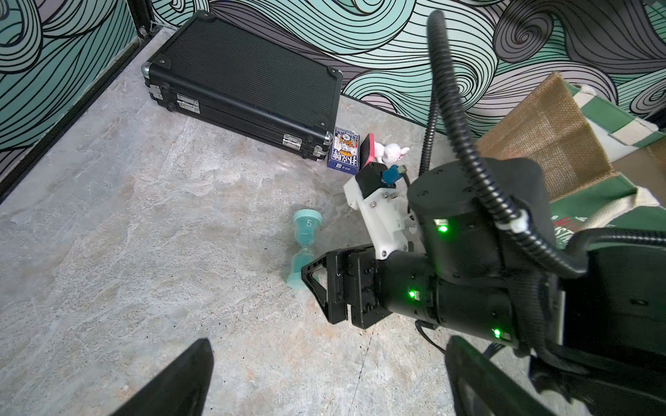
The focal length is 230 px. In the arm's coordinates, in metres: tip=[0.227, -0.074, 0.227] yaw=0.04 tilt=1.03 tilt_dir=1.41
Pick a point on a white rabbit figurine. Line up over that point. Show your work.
White rabbit figurine: pixel (389, 153)
Going straight down, the gripper lands at: (268, 354)
Error right in the picture ≈ 0.192 m
Error up in the picture ≈ 0.325 m
Picture right, in the arm's axes = (cos(yaw), sin(yaw)) = (cos(0.04), sin(0.04)) = (0.999, 0.040)
Picture up, in the arm's axes = (-sin(yaw), cos(yaw)) = (-0.040, 0.999)
Move = error right · picture right + error up · picture up = 0.192 · (0.999, 0.040) + 0.325 · (-0.040, 0.999) = (0.179, 0.332) m
New position = tip + move = (0.227, -0.074) + (0.179, 0.332) = (0.406, 0.258) m
Distance to move = √(0.179² + 0.332²) = 0.377 m
Lined up to begin with (within 0.02 m)? 0.377 ≥ 0.02, so no
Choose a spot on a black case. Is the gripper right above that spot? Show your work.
Black case: pixel (220, 75)
Going straight down, the gripper lands at: (268, 354)
Error right in the picture ≈ -0.128 m
Error up in the picture ≈ 0.364 m
Picture right, in the arm's axes = (cos(yaw), sin(yaw)) = (cos(0.04), sin(0.04)) = (0.999, 0.040)
Picture up, in the arm's axes = (-sin(yaw), cos(yaw)) = (-0.040, 0.999)
Move = error right · picture right + error up · picture up = -0.128 · (0.999, 0.040) + 0.364 · (-0.040, 0.999) = (-0.142, 0.359) m
New position = tip + move = (0.227, -0.074) + (-0.142, 0.359) = (0.085, 0.285) m
Distance to move = √((-0.142)² + 0.359²) = 0.386 m
Lined up (within 0.02 m)? 0.386 ≥ 0.02, so no
